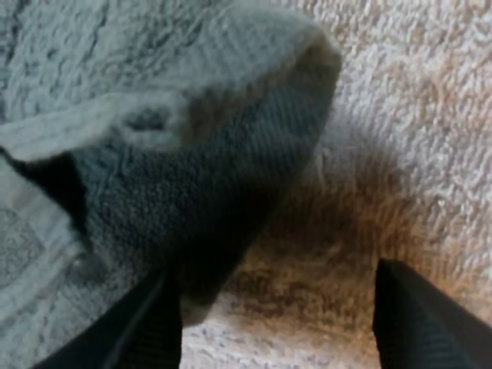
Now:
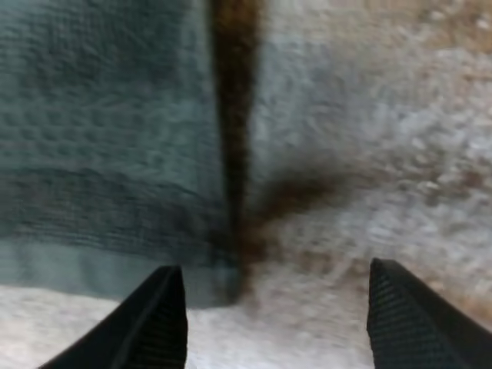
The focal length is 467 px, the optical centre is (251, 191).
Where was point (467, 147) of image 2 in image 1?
out of view
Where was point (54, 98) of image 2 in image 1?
out of view
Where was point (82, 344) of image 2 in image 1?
on the gripper
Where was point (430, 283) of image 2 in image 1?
out of view
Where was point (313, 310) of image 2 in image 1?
out of view
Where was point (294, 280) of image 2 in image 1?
out of view
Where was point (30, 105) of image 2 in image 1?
out of view
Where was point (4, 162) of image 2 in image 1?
out of view
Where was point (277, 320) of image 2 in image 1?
out of view
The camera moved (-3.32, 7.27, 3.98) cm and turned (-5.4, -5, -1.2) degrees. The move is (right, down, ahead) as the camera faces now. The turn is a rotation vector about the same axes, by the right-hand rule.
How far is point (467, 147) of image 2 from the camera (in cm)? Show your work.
Match in image 1: out of view, so can't triangulate
Depth ≈ 11.9 cm
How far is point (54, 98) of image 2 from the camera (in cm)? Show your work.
Match in image 1: out of view, so can't triangulate
Depth ≈ 13.4 cm
